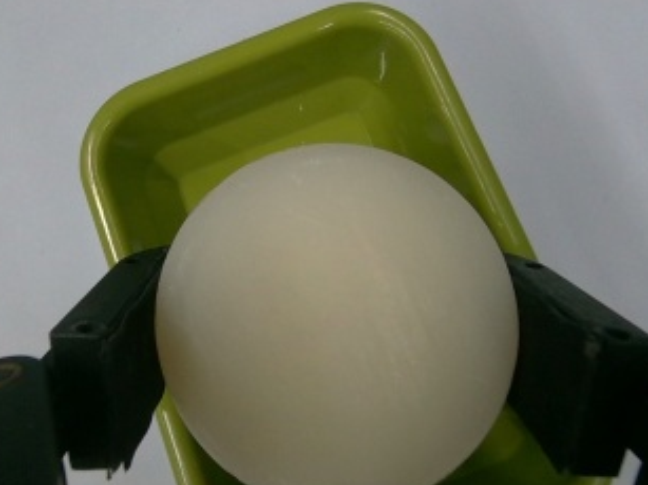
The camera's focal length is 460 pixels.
The point at (286, 218) is at a depth of 0.070 meters.
The point at (570, 79) lies at roughly 0.149 meters from the camera.
Seen from the camera, the point at (383, 277) lies at a depth of 0.067 meters.
The point at (494, 344) appears at a camera distance of 0.073 meters.
The actual distance between the point at (315, 32) and the point at (494, 344) is close to 0.082 meters.
The camera sees the point at (205, 226) at a depth of 0.074 meters.
The camera depth at the point at (315, 32) is 0.111 meters.
